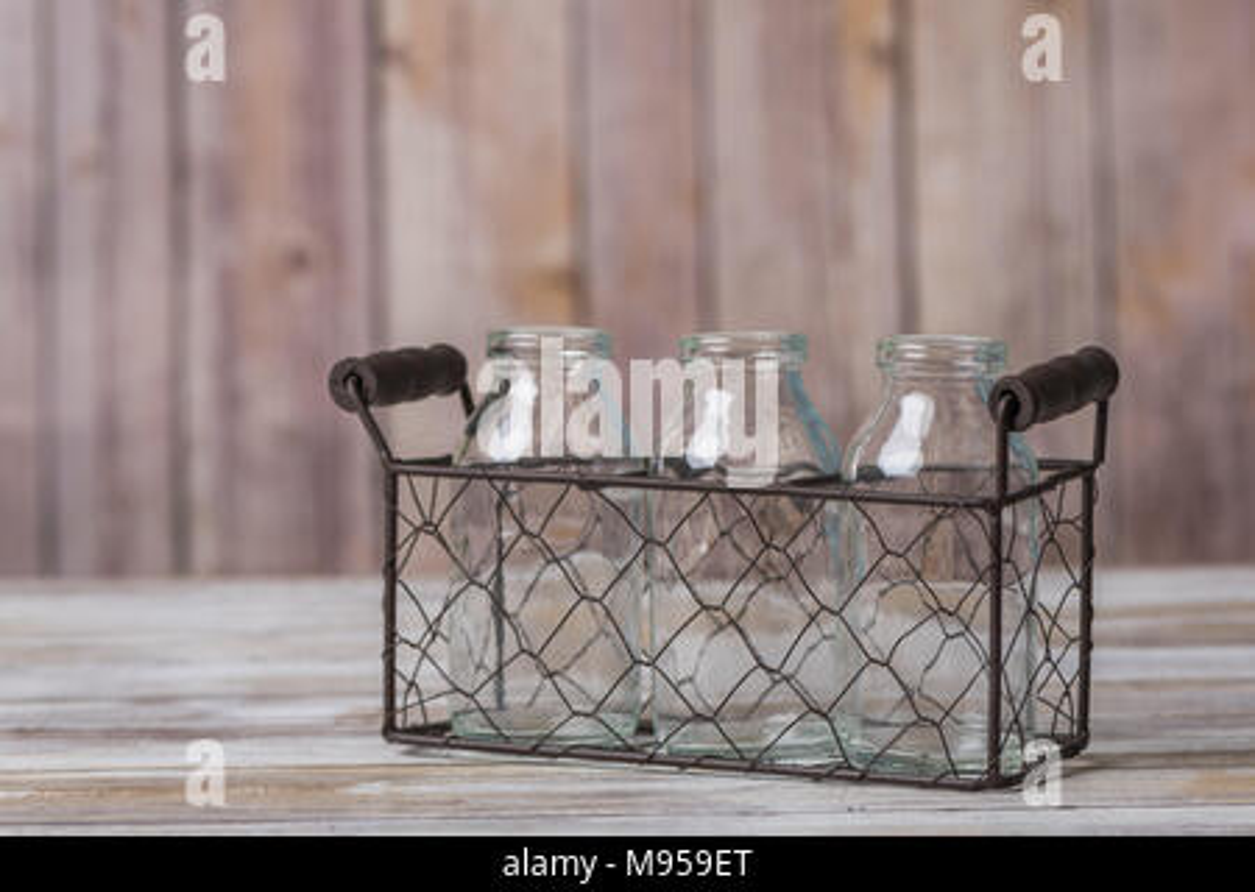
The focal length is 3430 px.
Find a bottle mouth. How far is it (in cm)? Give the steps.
Pixel: (941, 355)
Edges: (877, 352), (1005, 355)
Span in pixels = √((1005 − 877)² + (355 − 352)²) = 128 px
Real span ≈ 3.9 cm
Depth = focal length × real span ÷ span in pixels = 3430 × 3.9 ÷ 128 = 104.5 cm
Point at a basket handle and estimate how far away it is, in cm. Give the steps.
Pixel: (397, 377)
Edges: (327, 386), (464, 366)
Span in pixels = √((464 − 327)² + (386 − 366)²) = 138 px
Real span ≈ 4.5 cm
Depth = focal length × real span ÷ span in pixels = 3430 × 4.5 ÷ 138 = 111.8 cm
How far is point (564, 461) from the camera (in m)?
1.100
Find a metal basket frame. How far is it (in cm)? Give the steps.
Pixel: (818, 491)
Edges: (383, 581), (1091, 597)
Span in pixels = √((1091 − 383)² + (597 − 581)²) = 708 px
Real span ≈ 22.9 cm
Depth = focal length × real span ÷ span in pixels = 3430 × 22.9 ÷ 708 = 110.9 cm
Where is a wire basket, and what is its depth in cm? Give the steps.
Pixel: (732, 508)
Edges: (386, 558), (1089, 592)
Span in pixels = √((1089 − 386)² + (592 − 558)²) = 704 px
Real span ≈ 22.7 cm
Depth = focal length × real span ÷ span in pixels = 3430 × 22.7 ÷ 704 = 110.6 cm
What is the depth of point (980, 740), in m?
1.055
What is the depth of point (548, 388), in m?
1.090
